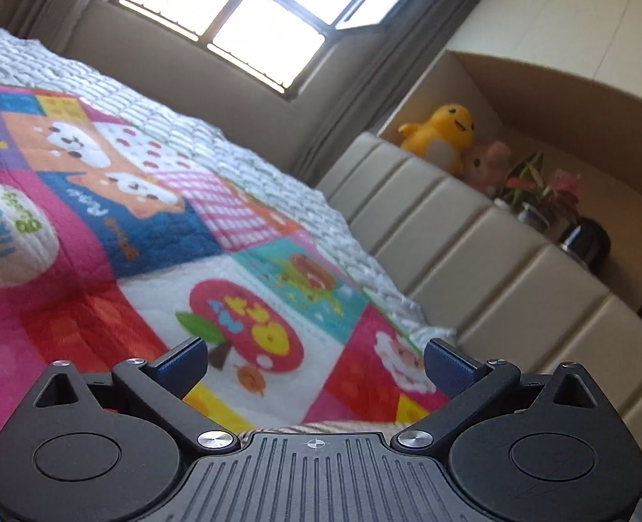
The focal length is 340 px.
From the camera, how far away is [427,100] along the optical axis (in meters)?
1.282

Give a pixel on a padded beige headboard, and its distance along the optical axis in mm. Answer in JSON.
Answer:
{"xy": [472, 240], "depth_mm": 737}

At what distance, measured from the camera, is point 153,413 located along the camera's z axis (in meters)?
0.065

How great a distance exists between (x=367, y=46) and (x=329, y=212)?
137.8 cm

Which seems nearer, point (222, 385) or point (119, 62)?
point (222, 385)

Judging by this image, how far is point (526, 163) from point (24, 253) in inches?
44.49

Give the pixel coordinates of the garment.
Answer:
[313, 427]

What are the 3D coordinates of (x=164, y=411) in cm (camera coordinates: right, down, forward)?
(-3.5, 3.4, 6.5)

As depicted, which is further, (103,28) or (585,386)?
(103,28)

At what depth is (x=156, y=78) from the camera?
5.001ft

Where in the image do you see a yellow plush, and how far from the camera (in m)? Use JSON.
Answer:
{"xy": [440, 135], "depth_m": 1.214}

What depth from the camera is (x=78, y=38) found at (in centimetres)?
119.5

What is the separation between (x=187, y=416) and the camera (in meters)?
0.067

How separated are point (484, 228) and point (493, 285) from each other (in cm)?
14.8

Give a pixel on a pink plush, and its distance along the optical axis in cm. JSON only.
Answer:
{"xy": [486, 163], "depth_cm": 127.7}

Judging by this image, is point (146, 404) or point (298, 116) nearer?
point (146, 404)

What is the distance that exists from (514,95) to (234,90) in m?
1.471

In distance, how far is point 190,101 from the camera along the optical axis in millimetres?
1672

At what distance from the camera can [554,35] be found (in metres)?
0.761

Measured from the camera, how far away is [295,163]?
206.4cm

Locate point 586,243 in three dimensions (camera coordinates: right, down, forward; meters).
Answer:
(0.889, -0.058, 0.881)
